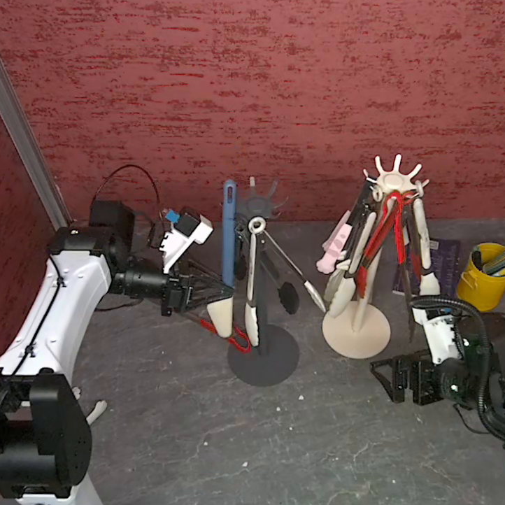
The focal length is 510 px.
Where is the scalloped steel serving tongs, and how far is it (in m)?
(341, 283), 0.822 m
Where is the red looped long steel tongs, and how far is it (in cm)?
(403, 201), 71.8 cm
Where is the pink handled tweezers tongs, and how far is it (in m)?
(333, 249), 0.800 m
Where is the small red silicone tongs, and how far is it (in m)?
(397, 198), 0.704 m
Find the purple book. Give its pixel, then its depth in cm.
(446, 257), 116.0 cm
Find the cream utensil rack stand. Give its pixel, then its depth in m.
(356, 331), 1.038 m
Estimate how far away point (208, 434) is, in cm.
90.7
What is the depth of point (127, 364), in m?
0.996
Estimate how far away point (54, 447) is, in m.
0.469
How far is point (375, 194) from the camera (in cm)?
72.8
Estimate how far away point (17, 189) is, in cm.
106.0
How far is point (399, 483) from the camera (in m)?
0.857
